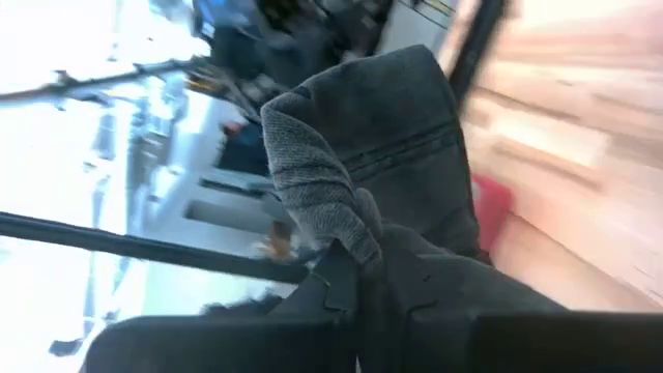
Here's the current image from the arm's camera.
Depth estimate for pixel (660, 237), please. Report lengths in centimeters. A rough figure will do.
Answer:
32 cm
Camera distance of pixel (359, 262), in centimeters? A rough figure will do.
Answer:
9 cm
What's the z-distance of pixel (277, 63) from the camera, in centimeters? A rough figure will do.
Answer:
32 cm
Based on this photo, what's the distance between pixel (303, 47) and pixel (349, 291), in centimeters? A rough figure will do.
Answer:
30 cm
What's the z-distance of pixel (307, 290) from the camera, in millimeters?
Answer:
66 mm
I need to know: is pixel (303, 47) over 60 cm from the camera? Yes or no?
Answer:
No
